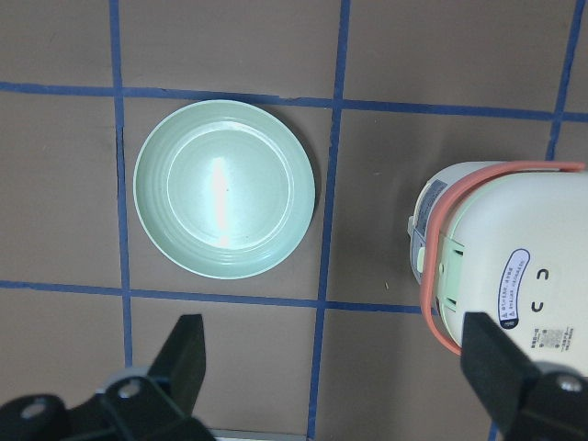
So how far away from us is the spot at <559, 331> in this picture? Measure in inches.
=> About 12.7 in.
What's the depth of the spot at <265, 141> in this frame? Measure in inches.
=> About 18.7 in.
dist the spot at <395, 67> to the spot at <125, 237>? Measure in inches.
=> About 14.3 in.
Give the depth of the spot at <459, 319> relative to the camera. Measure in inches.
=> About 12.9 in.
Report the depth value at the spot at <435, 347>. Measure in inches.
=> About 20.4 in.
Report the depth value at the spot at <399, 66>. Measure in inches.
=> About 18.2 in.
